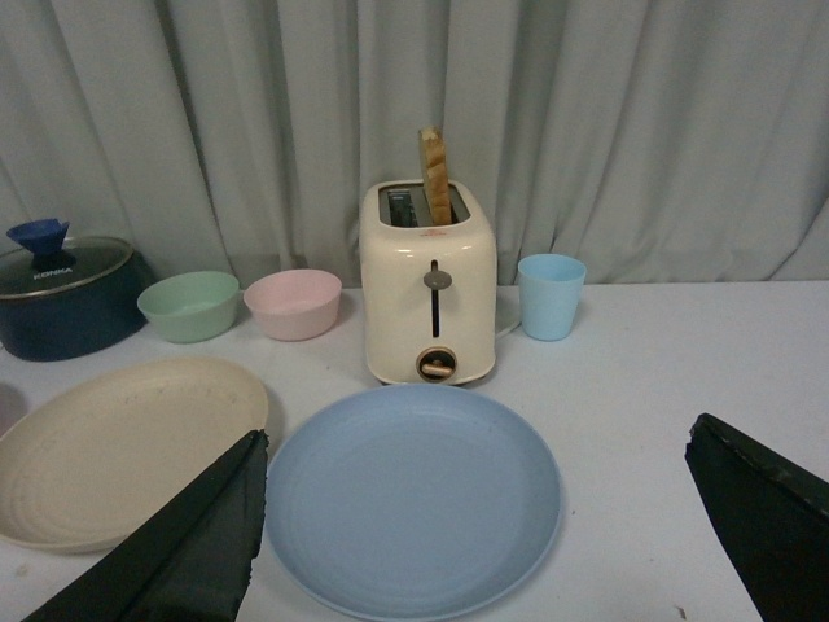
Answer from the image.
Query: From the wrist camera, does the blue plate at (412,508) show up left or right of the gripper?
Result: left
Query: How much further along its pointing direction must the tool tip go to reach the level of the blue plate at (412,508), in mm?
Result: 194
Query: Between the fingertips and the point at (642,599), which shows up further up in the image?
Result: the fingertips
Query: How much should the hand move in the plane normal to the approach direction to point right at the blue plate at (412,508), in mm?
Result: 11 to the left and 257 down
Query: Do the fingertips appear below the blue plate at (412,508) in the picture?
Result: no
